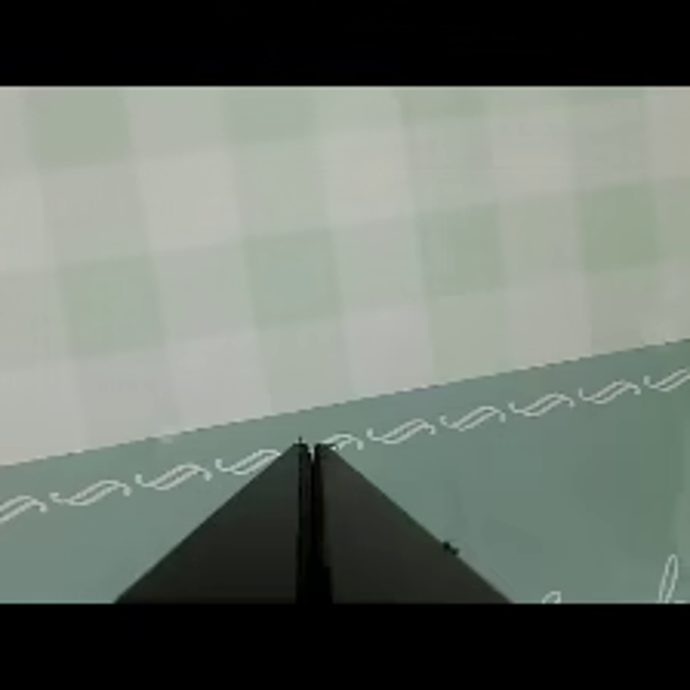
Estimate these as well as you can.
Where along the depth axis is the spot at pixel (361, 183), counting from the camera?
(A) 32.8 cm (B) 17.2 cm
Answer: A
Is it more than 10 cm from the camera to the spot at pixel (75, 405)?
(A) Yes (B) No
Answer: A
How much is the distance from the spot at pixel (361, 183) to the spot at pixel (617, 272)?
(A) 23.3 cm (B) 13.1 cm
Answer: B
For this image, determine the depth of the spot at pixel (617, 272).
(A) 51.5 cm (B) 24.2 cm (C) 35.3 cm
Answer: C
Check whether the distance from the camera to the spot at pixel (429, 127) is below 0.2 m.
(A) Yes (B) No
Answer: B
